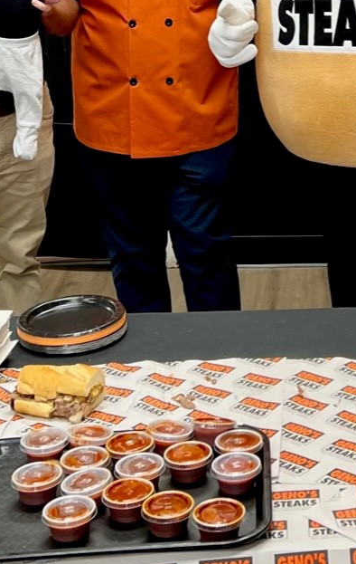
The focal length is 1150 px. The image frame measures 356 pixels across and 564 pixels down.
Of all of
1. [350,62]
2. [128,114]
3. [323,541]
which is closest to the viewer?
[323,541]

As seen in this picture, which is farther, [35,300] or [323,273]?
[323,273]

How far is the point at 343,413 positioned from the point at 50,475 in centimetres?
40

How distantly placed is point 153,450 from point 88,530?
174mm

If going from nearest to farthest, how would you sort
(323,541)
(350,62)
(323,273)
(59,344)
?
(323,541) → (59,344) → (350,62) → (323,273)

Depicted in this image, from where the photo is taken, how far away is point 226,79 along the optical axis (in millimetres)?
2762

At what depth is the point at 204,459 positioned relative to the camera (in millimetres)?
1386

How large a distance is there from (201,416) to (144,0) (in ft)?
4.60

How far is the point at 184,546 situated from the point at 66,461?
0.76 feet

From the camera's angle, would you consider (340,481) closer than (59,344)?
Yes

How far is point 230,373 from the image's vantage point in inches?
66.3

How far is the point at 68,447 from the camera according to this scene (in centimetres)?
149

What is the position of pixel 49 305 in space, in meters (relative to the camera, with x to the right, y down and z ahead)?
(-0.21, 0.04, 1.91)

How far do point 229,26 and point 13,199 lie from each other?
0.83 m

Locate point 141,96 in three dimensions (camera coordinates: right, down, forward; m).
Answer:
(-0.09, -0.44, 2.71)

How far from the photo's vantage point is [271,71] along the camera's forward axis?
2.48m

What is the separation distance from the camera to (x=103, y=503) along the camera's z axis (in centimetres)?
135

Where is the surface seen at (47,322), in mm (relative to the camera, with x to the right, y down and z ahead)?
(-204, 61, 1862)

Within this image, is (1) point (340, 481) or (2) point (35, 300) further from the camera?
(2) point (35, 300)

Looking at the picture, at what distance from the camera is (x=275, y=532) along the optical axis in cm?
129

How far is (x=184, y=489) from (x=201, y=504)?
65mm

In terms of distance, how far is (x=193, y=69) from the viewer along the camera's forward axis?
270cm

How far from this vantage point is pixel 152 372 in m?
1.70
